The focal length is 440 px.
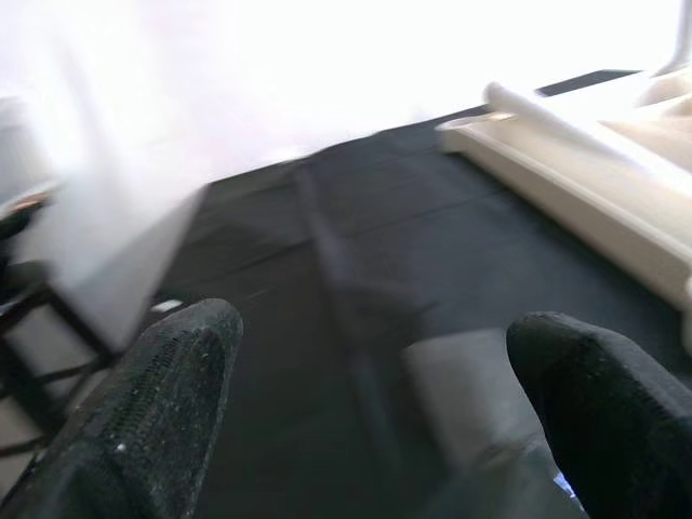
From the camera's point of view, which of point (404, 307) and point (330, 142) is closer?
point (404, 307)

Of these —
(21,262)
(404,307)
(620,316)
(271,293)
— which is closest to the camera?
(620,316)

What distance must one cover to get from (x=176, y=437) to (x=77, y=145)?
88.1 cm

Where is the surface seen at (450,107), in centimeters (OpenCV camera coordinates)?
(19.3, -29.1, 84.4)

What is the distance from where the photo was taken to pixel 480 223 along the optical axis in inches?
16.05

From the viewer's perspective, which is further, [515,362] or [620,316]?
[620,316]

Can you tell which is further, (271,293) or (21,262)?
(21,262)

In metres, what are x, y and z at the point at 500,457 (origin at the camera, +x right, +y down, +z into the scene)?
(0.065, 0.086, 0.190)

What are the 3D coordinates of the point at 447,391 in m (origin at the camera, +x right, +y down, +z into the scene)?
(0.051, 0.070, 0.232)

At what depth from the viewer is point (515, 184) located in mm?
446

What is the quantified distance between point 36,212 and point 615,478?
31.87 inches

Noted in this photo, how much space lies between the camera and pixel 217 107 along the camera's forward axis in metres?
0.785

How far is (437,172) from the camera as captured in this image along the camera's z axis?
0.560 m

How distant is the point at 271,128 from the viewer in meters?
0.809

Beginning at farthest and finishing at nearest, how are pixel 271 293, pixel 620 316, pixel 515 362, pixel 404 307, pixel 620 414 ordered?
pixel 271 293 → pixel 404 307 → pixel 620 316 → pixel 515 362 → pixel 620 414

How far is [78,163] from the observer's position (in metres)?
0.792

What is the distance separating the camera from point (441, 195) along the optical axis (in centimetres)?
48.8

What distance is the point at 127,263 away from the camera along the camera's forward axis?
87.4cm

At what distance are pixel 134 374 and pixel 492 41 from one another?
2.975ft

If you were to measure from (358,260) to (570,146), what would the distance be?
23.5 cm

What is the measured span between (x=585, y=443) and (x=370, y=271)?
30.0cm

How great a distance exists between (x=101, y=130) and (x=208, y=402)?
0.852 m

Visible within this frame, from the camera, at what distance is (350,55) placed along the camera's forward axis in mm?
780
